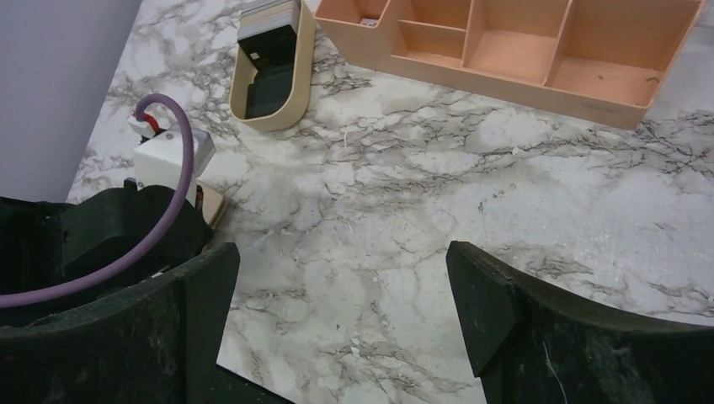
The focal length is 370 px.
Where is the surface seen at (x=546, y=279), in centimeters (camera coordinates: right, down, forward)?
(16.8, 6.8, 32.5)

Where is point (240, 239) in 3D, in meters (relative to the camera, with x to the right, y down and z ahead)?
(-0.155, 0.045, 0.473)

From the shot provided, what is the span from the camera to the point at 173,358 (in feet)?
0.312

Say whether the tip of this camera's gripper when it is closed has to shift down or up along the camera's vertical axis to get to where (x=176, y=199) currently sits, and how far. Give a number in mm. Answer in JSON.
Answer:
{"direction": "up", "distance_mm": 22}

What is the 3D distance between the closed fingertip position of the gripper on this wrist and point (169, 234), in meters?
0.160

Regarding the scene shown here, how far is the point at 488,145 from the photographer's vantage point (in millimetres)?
374

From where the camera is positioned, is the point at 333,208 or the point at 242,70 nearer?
the point at 333,208

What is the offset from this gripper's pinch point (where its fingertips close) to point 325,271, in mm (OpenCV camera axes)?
(-32, 58, 265)

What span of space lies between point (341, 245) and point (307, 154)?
0.419 feet

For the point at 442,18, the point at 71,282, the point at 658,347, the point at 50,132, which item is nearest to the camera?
the point at 658,347

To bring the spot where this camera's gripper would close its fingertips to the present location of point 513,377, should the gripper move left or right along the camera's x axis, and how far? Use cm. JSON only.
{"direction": "right", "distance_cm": 4.5}

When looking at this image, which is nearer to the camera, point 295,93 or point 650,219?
point 650,219

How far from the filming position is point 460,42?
0.371 metres

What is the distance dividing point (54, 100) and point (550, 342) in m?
0.845

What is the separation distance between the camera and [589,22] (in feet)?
1.003

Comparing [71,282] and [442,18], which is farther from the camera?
[442,18]

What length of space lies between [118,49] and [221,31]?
28.8 centimetres

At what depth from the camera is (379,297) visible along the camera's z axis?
0.382 meters

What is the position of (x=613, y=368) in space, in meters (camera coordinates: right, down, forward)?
(0.039, 0.025, 0.056)

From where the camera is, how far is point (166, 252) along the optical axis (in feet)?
0.808

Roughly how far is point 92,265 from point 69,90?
0.610 m

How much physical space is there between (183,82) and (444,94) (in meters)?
0.437

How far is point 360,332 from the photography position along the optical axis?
1.251 feet

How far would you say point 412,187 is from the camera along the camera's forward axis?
397mm

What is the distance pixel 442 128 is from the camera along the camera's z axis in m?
0.399

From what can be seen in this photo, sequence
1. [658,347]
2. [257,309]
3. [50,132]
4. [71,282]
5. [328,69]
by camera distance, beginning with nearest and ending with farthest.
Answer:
1. [658,347]
2. [71,282]
3. [257,309]
4. [328,69]
5. [50,132]

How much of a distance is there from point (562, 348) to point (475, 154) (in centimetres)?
32.9
